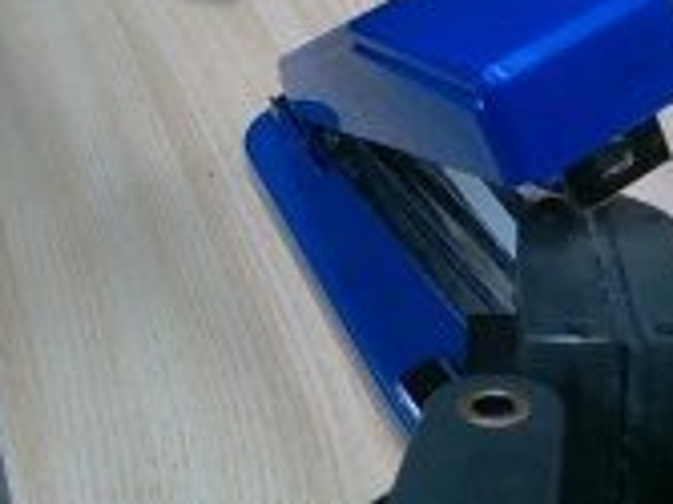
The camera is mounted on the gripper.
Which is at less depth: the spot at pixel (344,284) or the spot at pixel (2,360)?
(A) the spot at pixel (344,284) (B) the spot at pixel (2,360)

A

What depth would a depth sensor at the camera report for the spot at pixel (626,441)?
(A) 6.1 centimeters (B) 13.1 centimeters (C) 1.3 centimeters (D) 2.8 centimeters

A

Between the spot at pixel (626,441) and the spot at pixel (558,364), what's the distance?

0.8 centimeters

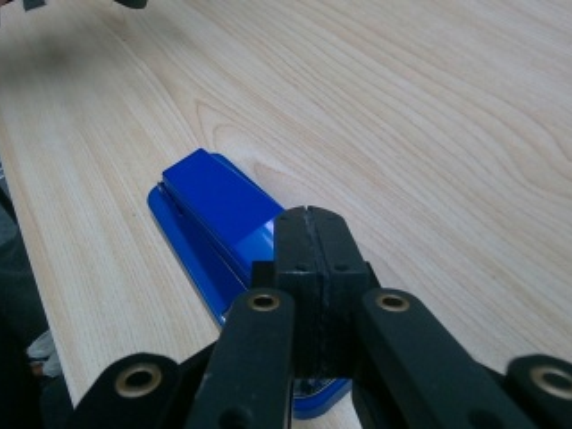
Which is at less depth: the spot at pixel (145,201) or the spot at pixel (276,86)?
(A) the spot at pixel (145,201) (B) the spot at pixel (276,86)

A

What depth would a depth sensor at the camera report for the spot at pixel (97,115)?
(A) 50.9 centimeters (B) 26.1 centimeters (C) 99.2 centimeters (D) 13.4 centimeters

B

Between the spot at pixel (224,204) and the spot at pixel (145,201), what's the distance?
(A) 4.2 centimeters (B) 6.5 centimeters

B

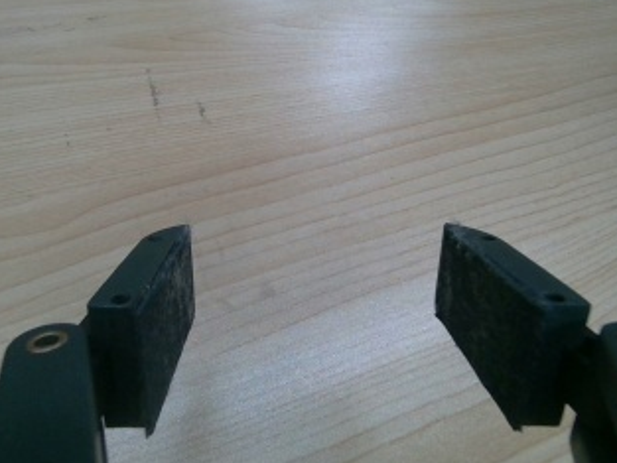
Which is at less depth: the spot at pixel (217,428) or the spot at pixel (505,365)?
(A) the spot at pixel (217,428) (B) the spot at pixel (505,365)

B

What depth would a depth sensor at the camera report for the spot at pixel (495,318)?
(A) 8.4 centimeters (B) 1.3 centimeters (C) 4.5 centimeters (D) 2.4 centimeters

A

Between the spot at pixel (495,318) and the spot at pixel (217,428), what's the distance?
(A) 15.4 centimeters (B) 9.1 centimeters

B

